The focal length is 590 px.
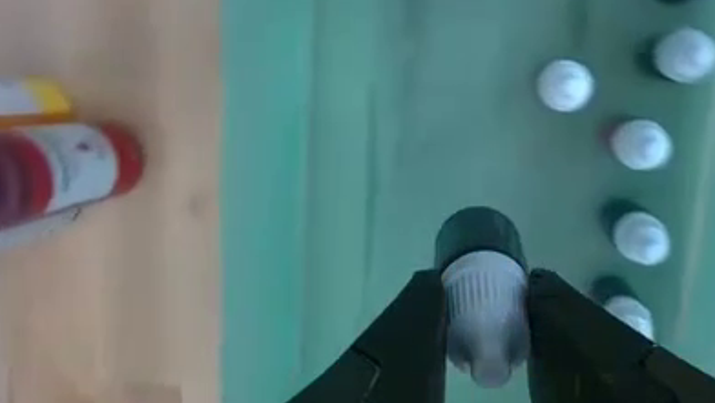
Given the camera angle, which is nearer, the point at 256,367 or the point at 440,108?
the point at 440,108

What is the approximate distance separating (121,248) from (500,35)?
19.6cm

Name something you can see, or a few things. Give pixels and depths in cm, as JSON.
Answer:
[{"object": "green tray", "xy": [385, 95], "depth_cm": 25.0}, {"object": "small dark bottle", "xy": [484, 307], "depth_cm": 9.4}]

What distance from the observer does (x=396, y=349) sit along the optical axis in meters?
0.07

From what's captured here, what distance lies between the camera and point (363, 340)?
0.08 metres

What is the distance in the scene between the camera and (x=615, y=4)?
223mm

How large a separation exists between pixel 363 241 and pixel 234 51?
98 millimetres

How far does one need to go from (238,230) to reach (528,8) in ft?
0.52

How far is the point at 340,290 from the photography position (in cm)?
27.0

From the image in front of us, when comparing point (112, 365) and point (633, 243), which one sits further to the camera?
point (112, 365)

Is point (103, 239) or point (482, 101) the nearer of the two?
point (482, 101)

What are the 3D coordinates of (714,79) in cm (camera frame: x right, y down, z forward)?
(14.3, -4.9, 22.0)

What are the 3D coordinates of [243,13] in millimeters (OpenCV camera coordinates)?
(-47, -79, 256)

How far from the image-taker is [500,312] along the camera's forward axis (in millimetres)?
93

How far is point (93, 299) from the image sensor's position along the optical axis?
0.30 m

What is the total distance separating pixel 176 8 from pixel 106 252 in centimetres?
11.6

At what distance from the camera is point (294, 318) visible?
0.28 meters

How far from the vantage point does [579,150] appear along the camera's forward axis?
237mm
